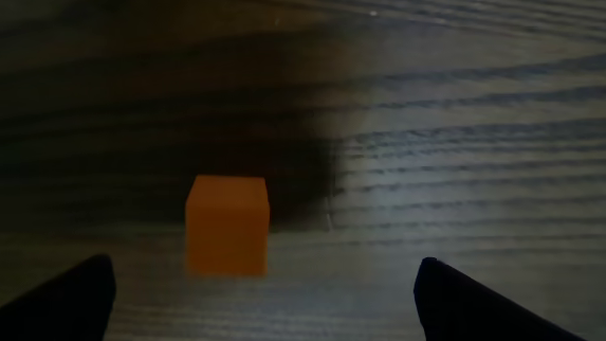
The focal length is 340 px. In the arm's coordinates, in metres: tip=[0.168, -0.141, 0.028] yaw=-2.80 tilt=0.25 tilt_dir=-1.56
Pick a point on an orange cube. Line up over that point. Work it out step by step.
Orange cube: at (227, 223)
Where the gripper would land: (259, 261)
Offset right in the image: about -0.010 m
Offset up in the image: about 0.012 m
Image right, in the arm's axes = (cos(yaw), sin(yaw)) = (cos(-2.80), sin(-2.80)) = (-0.942, -0.335)
Image up, in the arm's axes = (-sin(yaw), cos(yaw)) = (0.335, -0.942)
Move = offset right * image right + offset up * image up = -0.010 * (-0.942, -0.335) + 0.012 * (0.335, -0.942) = (0.013, -0.008) m
New position = tip + move = (0.168, -0.141) + (0.013, -0.008) = (0.181, -0.149) m
Distance to move = sqrt(0.013^2 + (-0.008)^2) = 0.015 m
Lined up already (within 0.02 m)? 0.015 < 0.02, so yes
